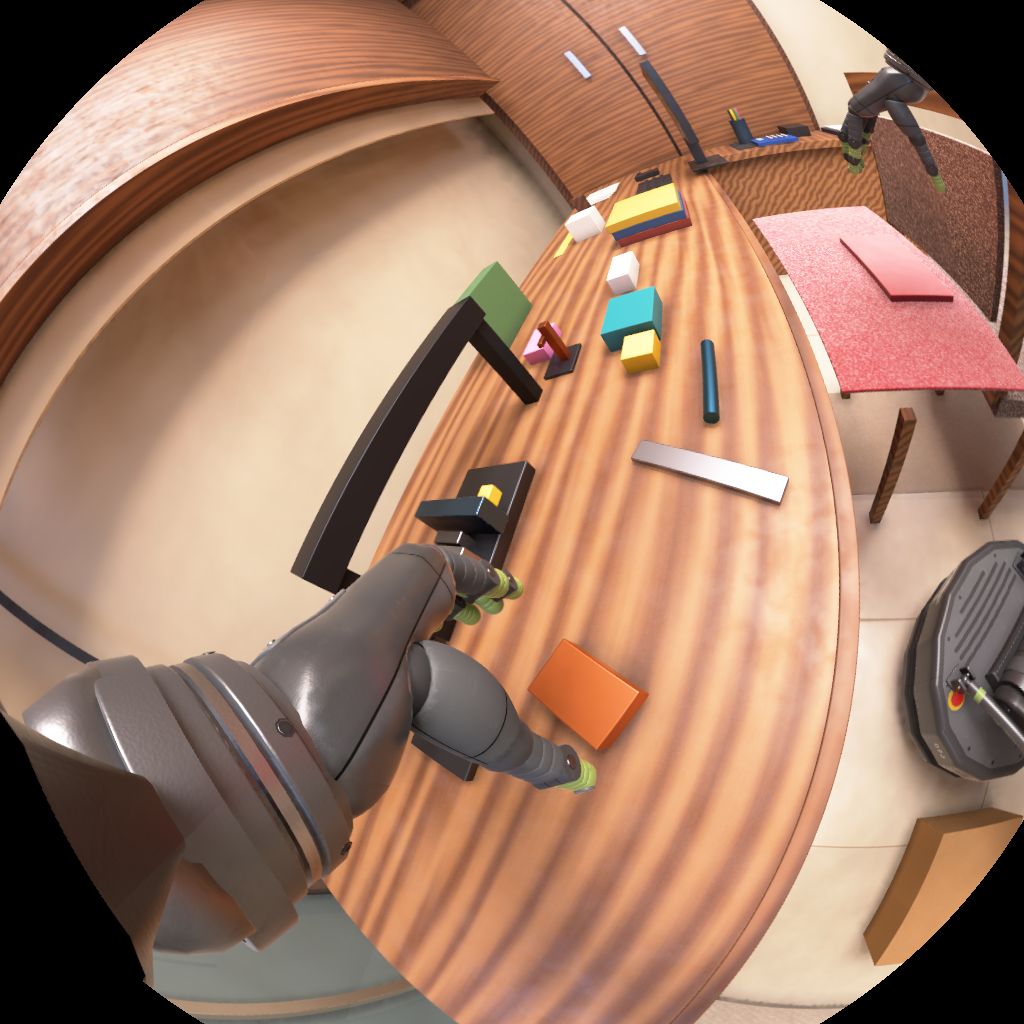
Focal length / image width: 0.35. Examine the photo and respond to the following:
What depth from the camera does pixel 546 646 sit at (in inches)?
13.72

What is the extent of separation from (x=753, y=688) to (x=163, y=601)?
3.652ft

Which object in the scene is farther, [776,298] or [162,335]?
[162,335]

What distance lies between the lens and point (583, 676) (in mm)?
278

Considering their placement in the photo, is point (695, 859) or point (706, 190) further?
point (706, 190)

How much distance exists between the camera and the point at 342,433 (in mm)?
989

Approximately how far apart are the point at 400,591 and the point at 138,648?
1.025 m

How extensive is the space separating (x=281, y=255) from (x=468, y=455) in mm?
971

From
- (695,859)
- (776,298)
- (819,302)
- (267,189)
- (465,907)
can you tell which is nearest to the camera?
(695,859)

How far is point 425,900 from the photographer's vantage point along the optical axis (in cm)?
23.2

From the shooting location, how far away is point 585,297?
703mm

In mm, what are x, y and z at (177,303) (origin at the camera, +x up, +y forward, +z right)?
(565, 552, -907)

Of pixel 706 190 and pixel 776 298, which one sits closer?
pixel 776 298

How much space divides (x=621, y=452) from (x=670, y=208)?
0.746m

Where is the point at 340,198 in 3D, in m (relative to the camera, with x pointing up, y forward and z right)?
(1.175, 0.875, -0.643)

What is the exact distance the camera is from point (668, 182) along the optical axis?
0.877 m

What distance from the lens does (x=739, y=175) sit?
0.919 meters

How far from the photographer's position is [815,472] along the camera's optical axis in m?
0.254

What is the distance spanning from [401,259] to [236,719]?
1.522m

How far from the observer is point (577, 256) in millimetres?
898

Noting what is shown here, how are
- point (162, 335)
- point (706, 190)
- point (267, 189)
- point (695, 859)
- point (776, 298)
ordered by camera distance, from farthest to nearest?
point (706, 190) → point (162, 335) → point (267, 189) → point (776, 298) → point (695, 859)

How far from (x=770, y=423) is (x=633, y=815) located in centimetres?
39.7

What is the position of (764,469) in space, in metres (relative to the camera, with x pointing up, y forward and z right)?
(0.042, 0.292, 0.248)
